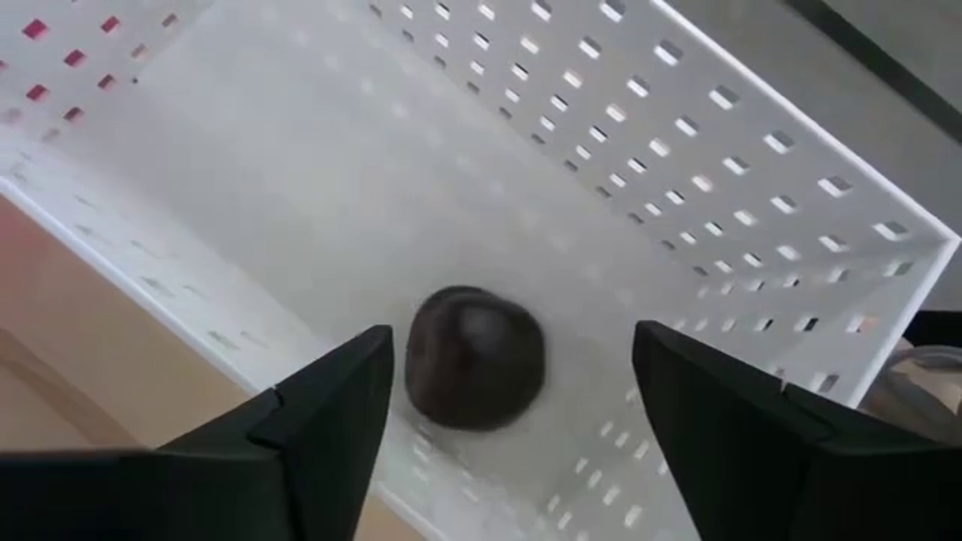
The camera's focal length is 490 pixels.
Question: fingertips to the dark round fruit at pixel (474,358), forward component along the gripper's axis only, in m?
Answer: about 0.079 metres

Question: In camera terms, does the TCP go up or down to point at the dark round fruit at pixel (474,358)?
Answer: down

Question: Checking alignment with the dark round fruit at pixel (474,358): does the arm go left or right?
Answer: left

